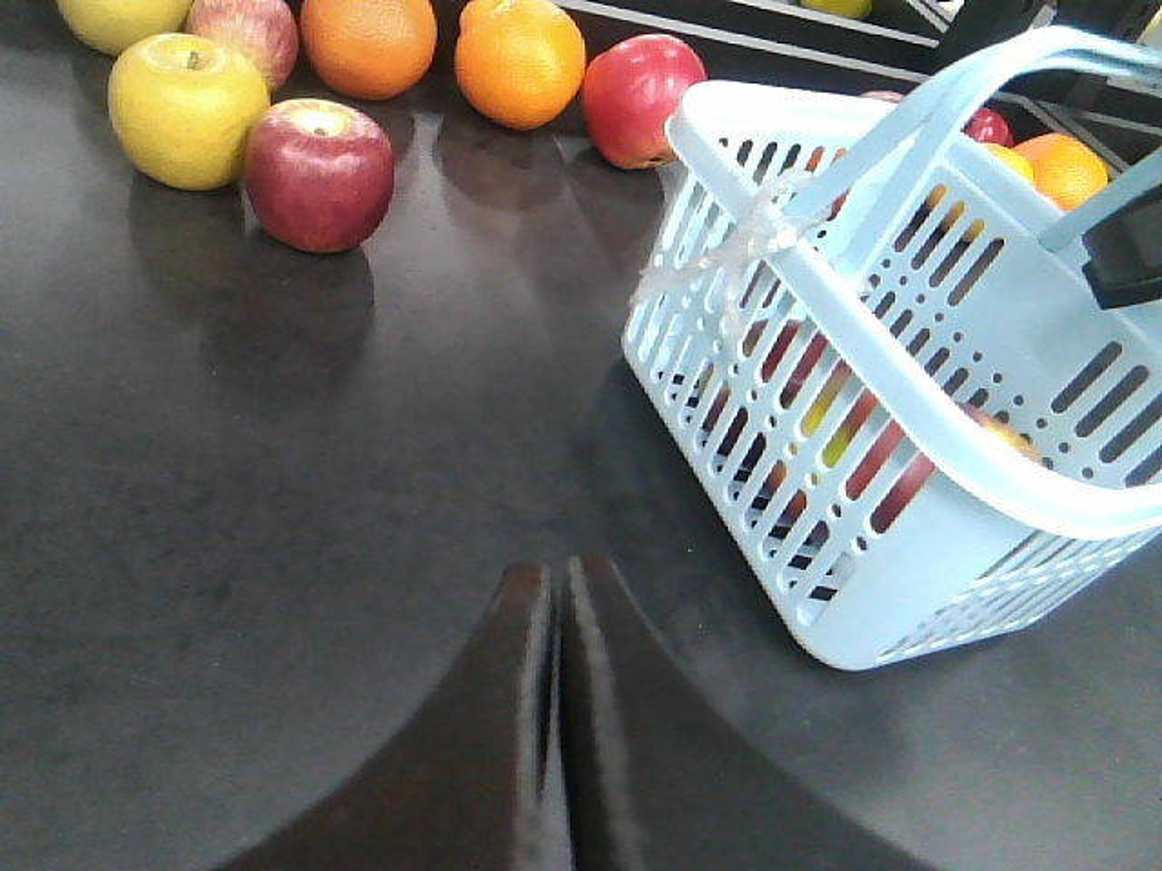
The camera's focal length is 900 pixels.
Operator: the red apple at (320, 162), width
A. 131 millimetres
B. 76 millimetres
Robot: B.
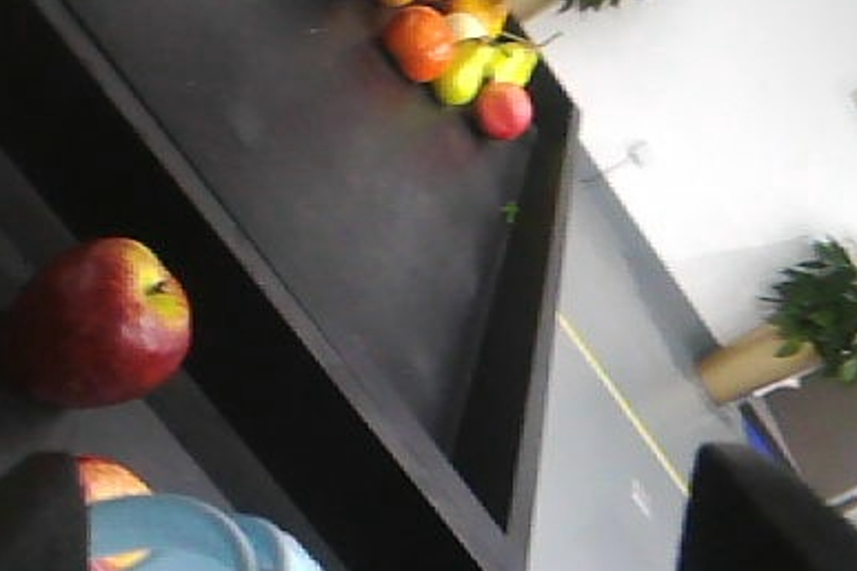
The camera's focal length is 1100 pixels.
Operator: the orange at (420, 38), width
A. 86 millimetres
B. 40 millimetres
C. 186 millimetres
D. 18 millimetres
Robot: A.
